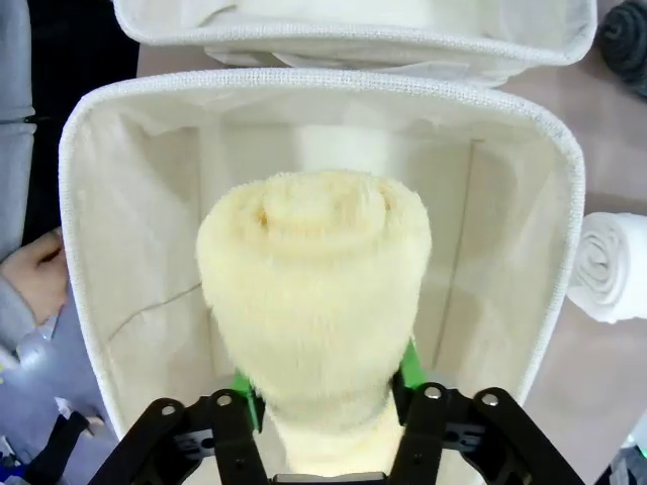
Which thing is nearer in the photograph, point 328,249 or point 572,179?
point 328,249

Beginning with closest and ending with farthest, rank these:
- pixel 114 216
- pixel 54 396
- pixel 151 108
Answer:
1. pixel 151 108
2. pixel 114 216
3. pixel 54 396

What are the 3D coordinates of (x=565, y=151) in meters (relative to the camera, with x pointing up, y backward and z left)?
(0.036, -0.111, -0.089)

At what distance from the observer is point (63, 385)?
1.432 meters

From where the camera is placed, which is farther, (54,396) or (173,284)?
(54,396)

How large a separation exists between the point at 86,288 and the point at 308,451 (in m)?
0.129

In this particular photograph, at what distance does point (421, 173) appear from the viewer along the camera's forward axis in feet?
0.805

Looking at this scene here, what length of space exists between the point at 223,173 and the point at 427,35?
180 mm

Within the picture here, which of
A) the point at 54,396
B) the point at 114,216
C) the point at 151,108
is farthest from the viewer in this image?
the point at 54,396

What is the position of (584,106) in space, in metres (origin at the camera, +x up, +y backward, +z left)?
(0.110, -0.218, -0.203)

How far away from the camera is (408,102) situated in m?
0.130

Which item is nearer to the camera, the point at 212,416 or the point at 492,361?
the point at 212,416

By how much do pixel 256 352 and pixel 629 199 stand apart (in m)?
0.320

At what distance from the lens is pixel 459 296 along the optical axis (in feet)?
0.852

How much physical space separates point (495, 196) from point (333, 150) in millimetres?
119

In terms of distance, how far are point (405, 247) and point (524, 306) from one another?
0.098m

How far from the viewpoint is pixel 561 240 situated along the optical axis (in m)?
0.122

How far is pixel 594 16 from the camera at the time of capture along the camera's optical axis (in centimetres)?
10.4

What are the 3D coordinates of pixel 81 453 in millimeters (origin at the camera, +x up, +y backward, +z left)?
(-1221, -1592, 1438)

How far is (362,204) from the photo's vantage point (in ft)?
0.305

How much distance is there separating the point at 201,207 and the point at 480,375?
0.225 m

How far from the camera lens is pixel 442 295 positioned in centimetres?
27.0

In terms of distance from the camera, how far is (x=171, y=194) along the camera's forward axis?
0.222 meters
